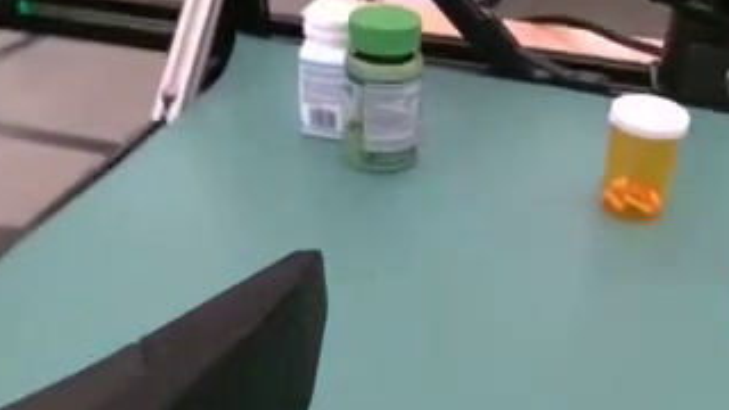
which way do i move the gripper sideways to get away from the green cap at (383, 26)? right
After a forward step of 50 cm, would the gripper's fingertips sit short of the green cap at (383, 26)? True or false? false
